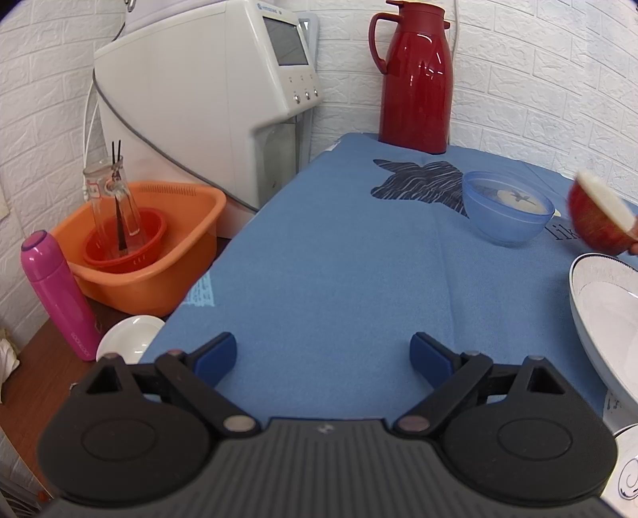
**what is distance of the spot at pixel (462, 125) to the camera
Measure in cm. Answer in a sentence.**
It's 55.0 cm away.

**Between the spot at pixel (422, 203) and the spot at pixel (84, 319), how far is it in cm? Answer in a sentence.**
I get 45.8 cm.

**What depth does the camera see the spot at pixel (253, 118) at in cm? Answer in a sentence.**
It's about 41.7 cm away.

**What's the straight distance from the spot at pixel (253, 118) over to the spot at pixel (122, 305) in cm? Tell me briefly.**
Roughly 34.7 cm in a straight line.

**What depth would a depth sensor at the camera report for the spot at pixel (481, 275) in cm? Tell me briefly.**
21.2 cm from the camera.

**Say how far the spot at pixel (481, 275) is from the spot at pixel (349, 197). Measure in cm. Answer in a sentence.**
It comes to 16.4 cm.

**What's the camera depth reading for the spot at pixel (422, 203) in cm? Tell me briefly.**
31.1 cm from the camera.

